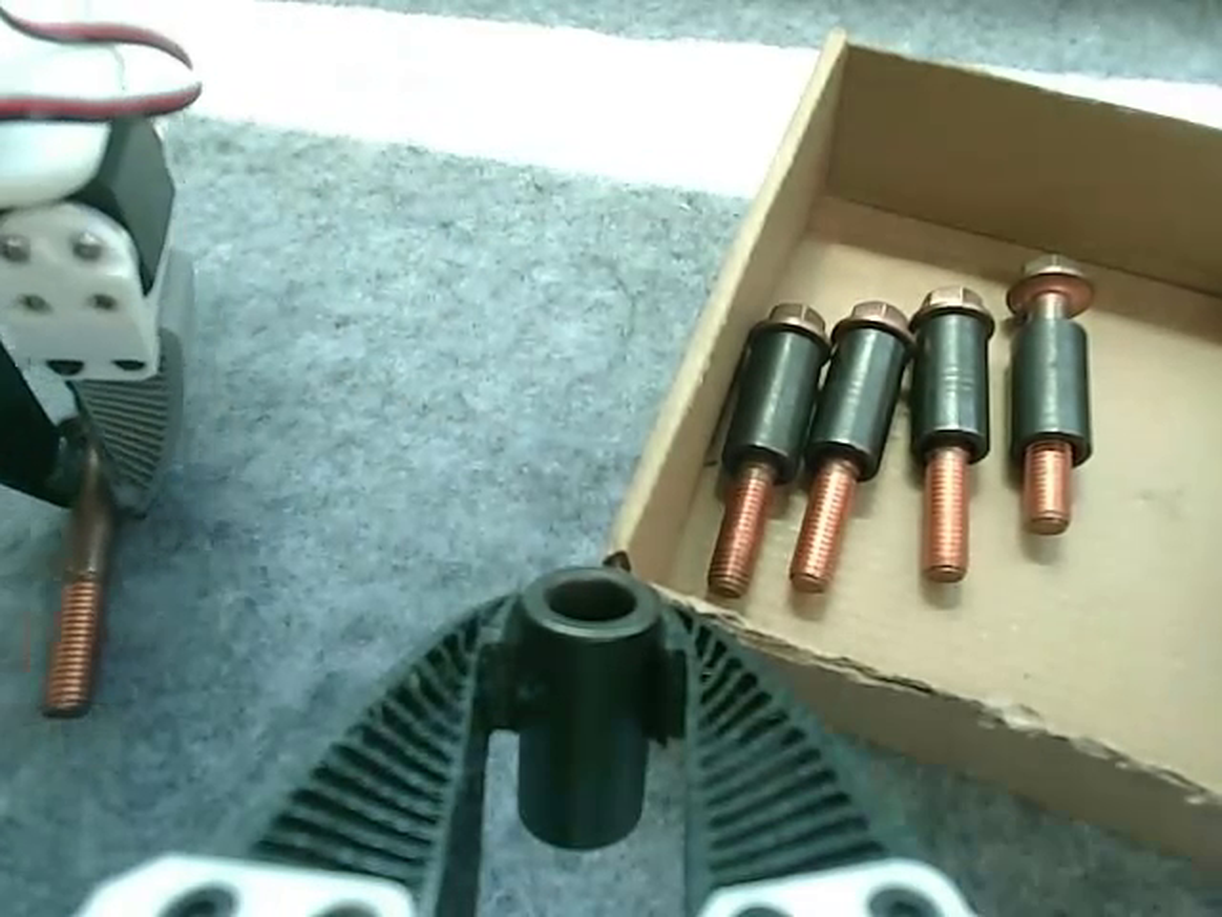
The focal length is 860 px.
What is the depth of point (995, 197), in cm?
23.5
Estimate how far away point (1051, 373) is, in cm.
20.4
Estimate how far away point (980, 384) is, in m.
0.204
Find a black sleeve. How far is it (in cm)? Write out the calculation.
Pixel: (579, 705)
Endpoints: (575, 567), (606, 844)
Apparent size = sqrt((606 - 575)^2 + (844 - 567)^2) = 279 px
True size: about 3.9 cm
Depth = focal length * true size / apparent size = 860 * 3.9 / 279 = 12.0 cm
